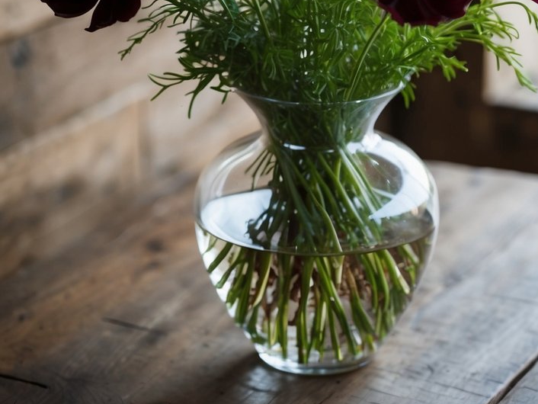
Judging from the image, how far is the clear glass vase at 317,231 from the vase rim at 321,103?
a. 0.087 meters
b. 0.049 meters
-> a
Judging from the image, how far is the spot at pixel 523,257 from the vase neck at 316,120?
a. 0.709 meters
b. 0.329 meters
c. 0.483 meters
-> b
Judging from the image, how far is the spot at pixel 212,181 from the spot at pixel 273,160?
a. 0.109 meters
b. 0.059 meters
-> b
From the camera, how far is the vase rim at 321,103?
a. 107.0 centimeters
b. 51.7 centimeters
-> a
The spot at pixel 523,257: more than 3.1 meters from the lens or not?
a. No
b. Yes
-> a
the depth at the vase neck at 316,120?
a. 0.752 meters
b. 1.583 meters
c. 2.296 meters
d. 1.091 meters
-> d
